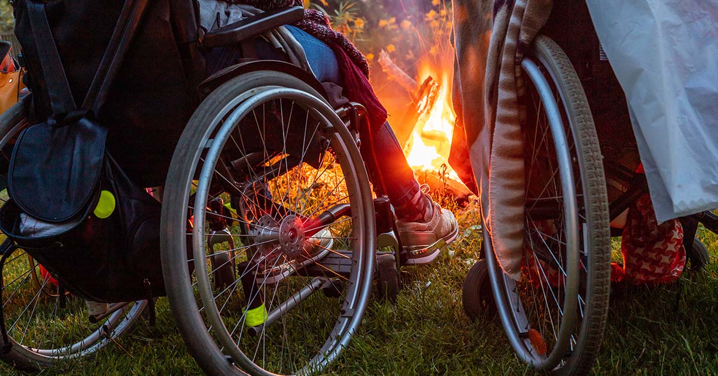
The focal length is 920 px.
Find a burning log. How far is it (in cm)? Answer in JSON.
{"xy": [416, 95], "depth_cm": 332.9}
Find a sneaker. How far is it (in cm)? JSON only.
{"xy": [291, 266], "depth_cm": 200.4}
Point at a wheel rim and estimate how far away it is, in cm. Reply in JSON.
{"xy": [545, 243], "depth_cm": 183.5}
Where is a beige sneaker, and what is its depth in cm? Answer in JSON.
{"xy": [427, 236], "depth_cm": 237.3}
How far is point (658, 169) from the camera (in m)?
1.543
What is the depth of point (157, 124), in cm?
180.2
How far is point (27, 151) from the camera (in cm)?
174.0
